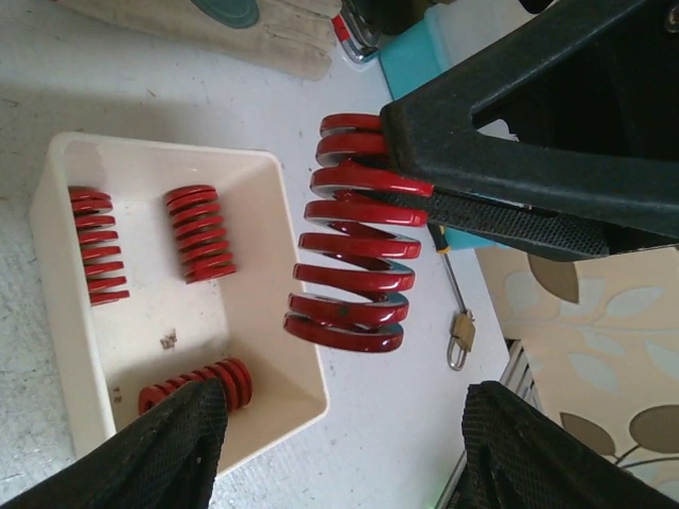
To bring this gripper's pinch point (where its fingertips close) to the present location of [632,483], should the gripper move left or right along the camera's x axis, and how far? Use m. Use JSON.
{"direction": "right", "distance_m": 0.037}

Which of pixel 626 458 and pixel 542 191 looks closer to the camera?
pixel 542 191

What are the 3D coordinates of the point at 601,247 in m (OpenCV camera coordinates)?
(0.071, -0.003, 0.115)

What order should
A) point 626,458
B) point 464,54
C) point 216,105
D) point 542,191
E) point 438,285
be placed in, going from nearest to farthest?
1. point 542,191
2. point 216,105
3. point 464,54
4. point 438,285
5. point 626,458

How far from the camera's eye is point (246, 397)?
23.0 cm

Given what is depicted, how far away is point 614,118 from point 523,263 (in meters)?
0.57

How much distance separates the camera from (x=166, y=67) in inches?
10.52

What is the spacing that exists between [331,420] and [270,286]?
0.461ft

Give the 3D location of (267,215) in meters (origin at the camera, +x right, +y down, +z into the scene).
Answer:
(-0.044, -0.025, 0.234)

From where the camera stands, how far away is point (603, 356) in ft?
1.97

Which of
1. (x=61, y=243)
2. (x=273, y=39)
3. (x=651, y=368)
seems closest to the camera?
(x=61, y=243)

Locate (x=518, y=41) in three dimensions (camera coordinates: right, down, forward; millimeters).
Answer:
(34, -43, 80)

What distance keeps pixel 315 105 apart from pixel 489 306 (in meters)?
0.38

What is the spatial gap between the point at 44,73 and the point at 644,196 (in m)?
0.27

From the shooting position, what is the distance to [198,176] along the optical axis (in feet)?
0.74

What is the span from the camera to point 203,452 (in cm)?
8.3

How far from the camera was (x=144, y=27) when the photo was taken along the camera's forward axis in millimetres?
254

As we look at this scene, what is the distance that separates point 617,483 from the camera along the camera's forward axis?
53 millimetres

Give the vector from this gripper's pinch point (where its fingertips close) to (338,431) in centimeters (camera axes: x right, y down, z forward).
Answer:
(-0.6, 10.1, 23.0)

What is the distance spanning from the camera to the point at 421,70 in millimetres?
441

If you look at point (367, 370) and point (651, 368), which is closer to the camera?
point (367, 370)

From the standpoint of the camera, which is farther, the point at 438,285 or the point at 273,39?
the point at 438,285

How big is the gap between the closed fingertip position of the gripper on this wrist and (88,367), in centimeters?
10.6

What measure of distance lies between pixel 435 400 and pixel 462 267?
0.18 meters

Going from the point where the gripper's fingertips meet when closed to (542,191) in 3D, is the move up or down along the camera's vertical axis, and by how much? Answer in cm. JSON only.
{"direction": "up", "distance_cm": 4.6}

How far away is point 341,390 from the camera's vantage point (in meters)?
0.33

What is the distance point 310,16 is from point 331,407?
1.112 ft
